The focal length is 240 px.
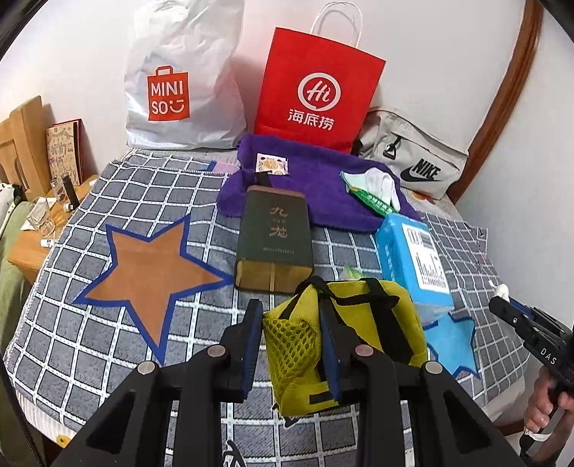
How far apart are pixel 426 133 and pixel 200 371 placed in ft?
2.047

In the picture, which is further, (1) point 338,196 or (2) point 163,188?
(1) point 338,196

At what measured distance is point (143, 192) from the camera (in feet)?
1.059

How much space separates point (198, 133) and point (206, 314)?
32.7 centimetres

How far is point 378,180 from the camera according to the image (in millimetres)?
432

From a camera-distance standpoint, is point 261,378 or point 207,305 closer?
point 261,378

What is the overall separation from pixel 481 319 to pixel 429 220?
0.261m

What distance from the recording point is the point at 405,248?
295 mm

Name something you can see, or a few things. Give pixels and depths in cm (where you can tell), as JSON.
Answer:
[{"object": "bed", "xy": [102, 325], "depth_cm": 17.7}, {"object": "yellow mesh bag", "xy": [364, 317]}]

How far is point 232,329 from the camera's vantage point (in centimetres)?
9.0

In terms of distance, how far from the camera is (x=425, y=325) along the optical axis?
283 millimetres

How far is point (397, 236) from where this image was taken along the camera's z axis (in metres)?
0.308

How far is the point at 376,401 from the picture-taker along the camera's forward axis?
4.9 cm

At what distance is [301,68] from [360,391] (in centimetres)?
48.0

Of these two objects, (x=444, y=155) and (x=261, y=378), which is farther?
(x=444, y=155)

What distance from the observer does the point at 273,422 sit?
165 mm

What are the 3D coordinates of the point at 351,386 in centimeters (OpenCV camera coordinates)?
(2.1, 4.8, 6.1)

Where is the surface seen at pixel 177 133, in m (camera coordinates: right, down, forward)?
(-0.203, -0.188, 0.375)
